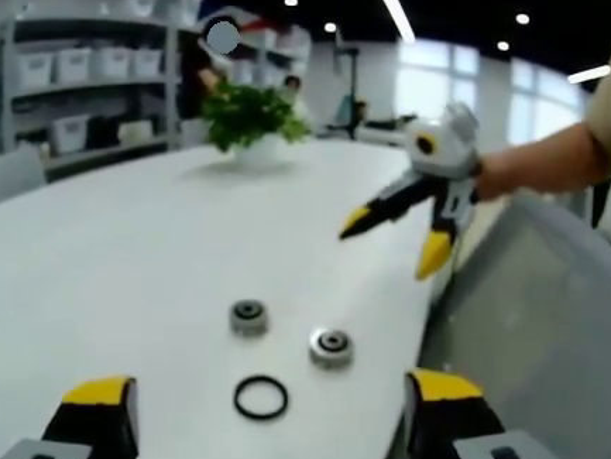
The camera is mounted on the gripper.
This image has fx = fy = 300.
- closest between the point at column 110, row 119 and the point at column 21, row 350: point at column 21, row 350
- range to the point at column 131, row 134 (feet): 7
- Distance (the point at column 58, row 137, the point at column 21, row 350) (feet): 7
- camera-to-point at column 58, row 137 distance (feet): 5
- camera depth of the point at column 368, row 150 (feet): 6
